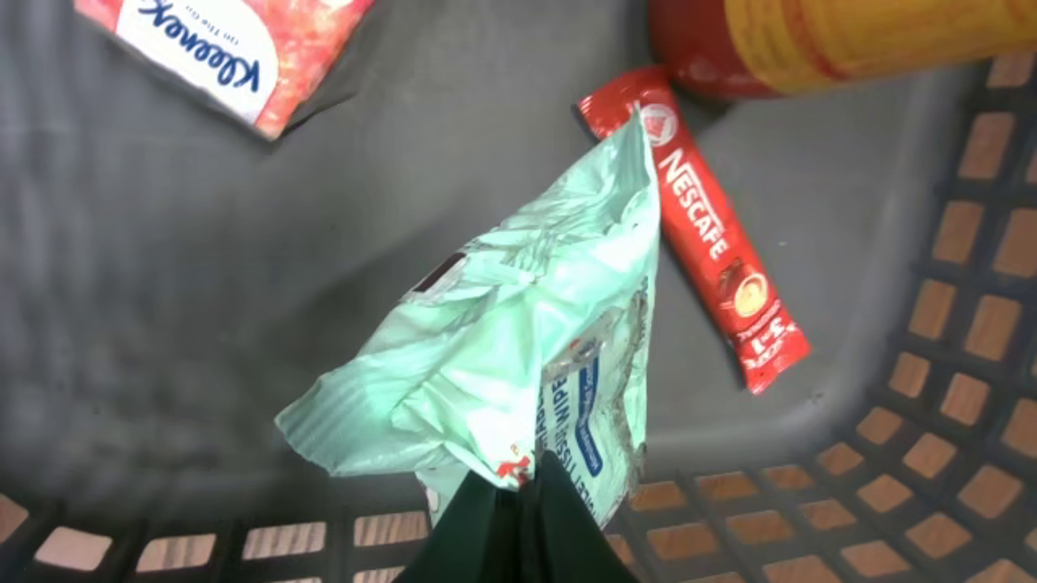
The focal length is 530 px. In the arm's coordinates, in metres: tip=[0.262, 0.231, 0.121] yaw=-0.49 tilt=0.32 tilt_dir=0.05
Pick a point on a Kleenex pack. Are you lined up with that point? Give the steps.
Kleenex pack: pixel (227, 49)
Spot straight below the gripper: (439, 300)
Gap right in the picture ≈ -0.058 m
Gap up in the picture ≈ 0.083 m
Picture right, in the arm's axes = (cos(yaw), sin(yaw)) = (cos(-0.49), sin(-0.49)) = (0.882, -0.471)
Picture up, in the arm's axes = (-sin(yaw), cos(yaw)) = (0.471, 0.882)
Move = gap right × picture right + gap up × picture up = -0.058 × (0.882, -0.471) + 0.083 × (0.471, 0.882) = (-0.012, 0.101) m
New position = tip + move = (0.262, 0.231) + (-0.012, 0.101) = (0.250, 0.332) m
Distance to move = √((-0.012)² + 0.101²) = 0.102 m
Lined up (within 0.02 m)? 0.102 ≥ 0.02, so no
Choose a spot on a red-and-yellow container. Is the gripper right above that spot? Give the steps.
Red-and-yellow container: pixel (810, 41)
Spot straight below the gripper: (439, 300)
Gap right in the picture ≈ 0.088 m
Gap up in the picture ≈ 0.083 m
Picture right, in the arm's axes = (cos(yaw), sin(yaw)) = (cos(-0.49), sin(-0.49)) = (0.882, -0.471)
Picture up, in the arm's axes = (-sin(yaw), cos(yaw)) = (0.471, 0.882)
Move = gap right × picture right + gap up × picture up = 0.088 × (0.882, -0.471) + 0.083 × (0.471, 0.882) = (0.117, 0.032) m
New position = tip + move = (0.262, 0.231) + (0.117, 0.032) = (0.379, 0.263) m
Distance to move = √(0.117² + 0.032²) = 0.121 m
Lined up (within 0.02 m)? 0.121 ≥ 0.02, so no
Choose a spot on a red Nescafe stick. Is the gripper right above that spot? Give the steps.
Red Nescafe stick: pixel (713, 227)
Spot straight below the gripper: (439, 300)
Gap right in the picture ≈ 0.109 m
Gap up in the picture ≈ 0.024 m
Picture right, in the arm's axes = (cos(yaw), sin(yaw)) = (cos(-0.49), sin(-0.49)) = (0.882, -0.471)
Picture up, in the arm's axes = (-sin(yaw), cos(yaw)) = (0.471, 0.882)
Move = gap right × picture right + gap up × picture up = 0.109 × (0.882, -0.471) + 0.024 × (0.471, 0.882) = (0.107, -0.030) m
New position = tip + move = (0.262, 0.231) + (0.107, -0.030) = (0.369, 0.201) m
Distance to move = √(0.107² + (-0.030)²) = 0.111 m
Lined up (within 0.02 m)? 0.111 ≥ 0.02, so no
